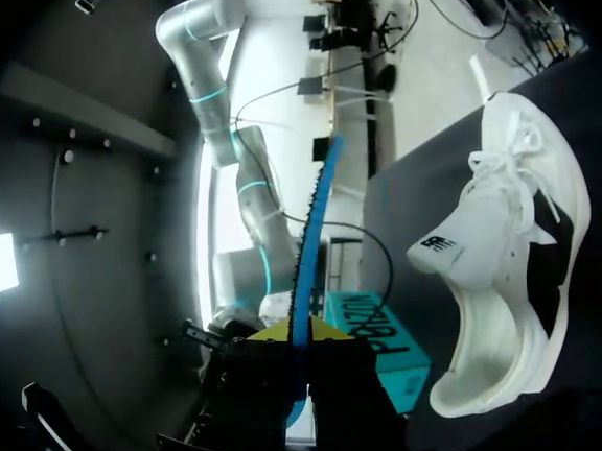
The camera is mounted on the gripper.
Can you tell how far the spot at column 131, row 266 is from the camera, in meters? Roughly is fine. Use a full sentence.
From where the picture was taken, the spot at column 131, row 266 is about 2.23 meters away.
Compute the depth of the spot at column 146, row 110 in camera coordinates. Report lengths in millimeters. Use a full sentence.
The z-distance from the camera to the spot at column 146, row 110 is 2231 millimeters.
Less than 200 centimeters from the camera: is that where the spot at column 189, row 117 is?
No.
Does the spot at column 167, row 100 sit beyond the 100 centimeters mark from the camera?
Yes.
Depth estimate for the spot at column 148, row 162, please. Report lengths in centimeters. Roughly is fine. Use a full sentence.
Measured from the camera, the spot at column 148, row 162 is 252 centimeters away.
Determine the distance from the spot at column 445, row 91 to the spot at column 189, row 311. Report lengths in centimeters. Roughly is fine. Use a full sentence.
The 3D distance between the spot at column 445, row 91 and the spot at column 189, row 311 comes to 420 centimeters.
